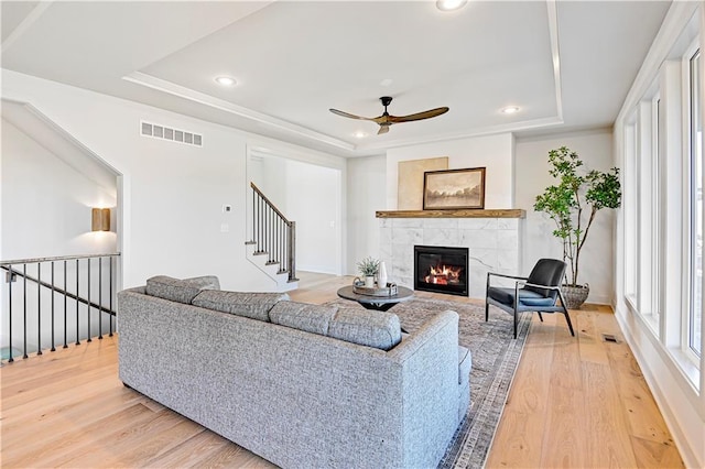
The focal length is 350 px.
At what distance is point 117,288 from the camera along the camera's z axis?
13.1ft

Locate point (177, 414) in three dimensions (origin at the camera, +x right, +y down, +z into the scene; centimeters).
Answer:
(-113, 116, 229)

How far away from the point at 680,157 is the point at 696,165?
0.61 feet

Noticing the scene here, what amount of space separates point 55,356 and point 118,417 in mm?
1569

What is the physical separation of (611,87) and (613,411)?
2973 millimetres

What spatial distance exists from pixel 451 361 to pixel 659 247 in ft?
6.45

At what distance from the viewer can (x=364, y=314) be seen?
1.71 m

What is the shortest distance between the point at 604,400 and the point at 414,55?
2.96 m

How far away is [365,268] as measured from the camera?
3.83 m

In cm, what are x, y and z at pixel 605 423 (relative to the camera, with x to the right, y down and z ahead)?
(155, 116, 217)

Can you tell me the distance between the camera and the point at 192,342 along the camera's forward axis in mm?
2078

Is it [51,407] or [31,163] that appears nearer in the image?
[51,407]

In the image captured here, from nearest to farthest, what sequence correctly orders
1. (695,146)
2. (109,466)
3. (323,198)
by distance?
(109,466) → (695,146) → (323,198)

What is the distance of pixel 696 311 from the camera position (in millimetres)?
2170

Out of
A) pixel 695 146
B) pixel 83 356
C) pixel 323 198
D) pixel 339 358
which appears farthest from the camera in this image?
pixel 323 198

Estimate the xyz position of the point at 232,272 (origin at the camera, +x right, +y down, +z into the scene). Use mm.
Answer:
(-1710, 544, 5074)

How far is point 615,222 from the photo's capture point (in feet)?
15.9

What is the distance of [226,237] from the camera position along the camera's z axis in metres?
4.98

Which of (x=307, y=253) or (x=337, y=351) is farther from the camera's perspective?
(x=307, y=253)

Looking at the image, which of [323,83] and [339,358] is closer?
[339,358]

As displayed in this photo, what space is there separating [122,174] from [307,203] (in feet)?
15.4

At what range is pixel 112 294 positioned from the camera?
4.41 m

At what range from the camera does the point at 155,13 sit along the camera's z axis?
7.13 feet
